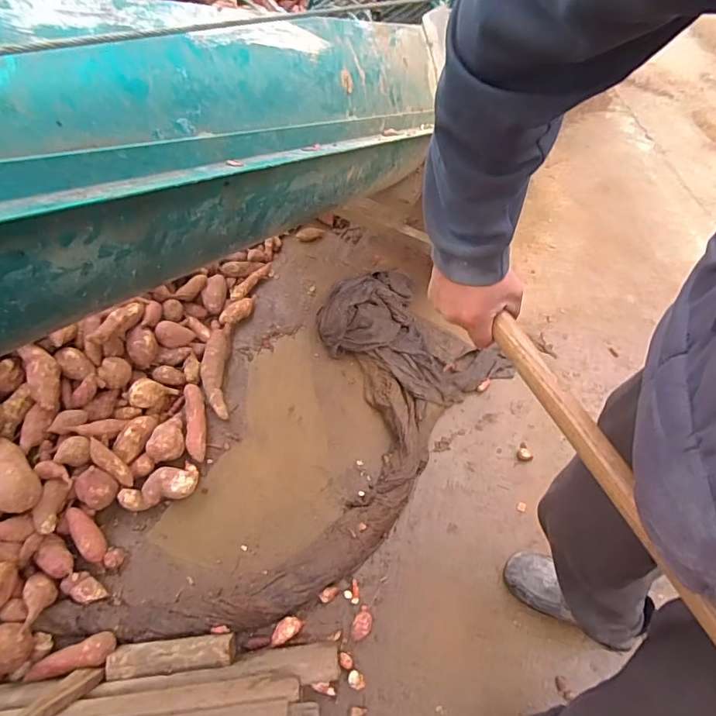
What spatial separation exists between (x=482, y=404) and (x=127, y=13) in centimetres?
119.5

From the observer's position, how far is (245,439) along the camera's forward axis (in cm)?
138.6

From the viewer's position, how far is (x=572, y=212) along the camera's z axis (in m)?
1.956

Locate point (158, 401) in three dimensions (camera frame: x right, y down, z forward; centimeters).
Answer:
(-57.1, 12.5, 140.5)

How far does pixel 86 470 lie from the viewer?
4.001ft

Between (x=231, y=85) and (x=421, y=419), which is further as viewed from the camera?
(x=421, y=419)

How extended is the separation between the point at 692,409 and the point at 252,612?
39.28 inches

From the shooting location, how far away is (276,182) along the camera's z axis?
30.42 inches

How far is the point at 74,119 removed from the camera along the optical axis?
1.558ft

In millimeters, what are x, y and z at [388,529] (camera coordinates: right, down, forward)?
(76, 424, 1213)

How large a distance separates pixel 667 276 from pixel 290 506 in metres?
1.520

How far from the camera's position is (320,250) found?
1.850 metres

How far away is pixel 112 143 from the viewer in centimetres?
50.9

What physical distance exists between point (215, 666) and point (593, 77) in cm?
113.9

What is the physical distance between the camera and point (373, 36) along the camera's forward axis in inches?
36.75

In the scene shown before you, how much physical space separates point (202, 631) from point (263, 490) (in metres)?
0.353

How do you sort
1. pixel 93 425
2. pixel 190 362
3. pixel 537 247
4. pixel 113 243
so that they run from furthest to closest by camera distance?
pixel 537 247 > pixel 190 362 > pixel 93 425 > pixel 113 243

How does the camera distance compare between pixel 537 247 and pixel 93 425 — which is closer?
pixel 93 425

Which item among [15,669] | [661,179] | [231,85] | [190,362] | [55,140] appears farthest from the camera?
[661,179]

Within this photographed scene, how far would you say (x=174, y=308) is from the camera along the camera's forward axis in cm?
154.2

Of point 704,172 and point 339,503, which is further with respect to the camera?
point 704,172

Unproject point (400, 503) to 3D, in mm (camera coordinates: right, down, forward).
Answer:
(104, 359, 1212)

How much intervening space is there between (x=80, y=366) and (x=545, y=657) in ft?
4.405
